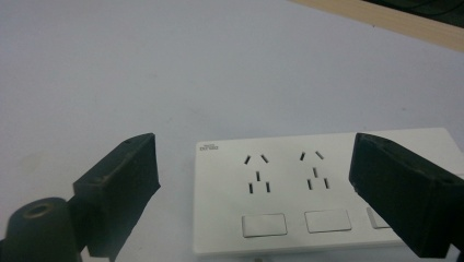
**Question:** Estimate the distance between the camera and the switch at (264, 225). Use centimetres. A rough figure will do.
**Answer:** 16

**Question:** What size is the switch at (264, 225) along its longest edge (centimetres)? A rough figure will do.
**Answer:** 3

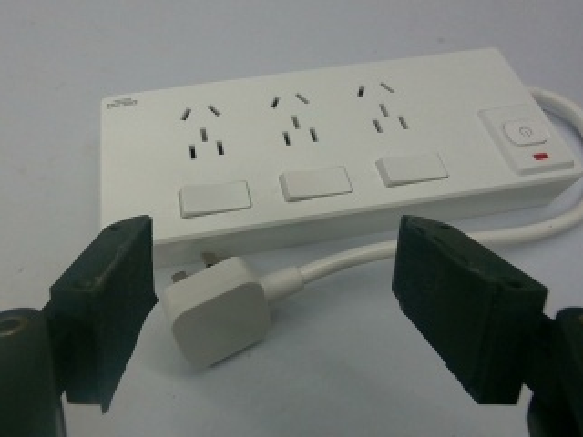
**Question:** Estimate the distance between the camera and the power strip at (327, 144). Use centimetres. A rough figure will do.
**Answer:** 18

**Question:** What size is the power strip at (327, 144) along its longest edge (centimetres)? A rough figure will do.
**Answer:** 21

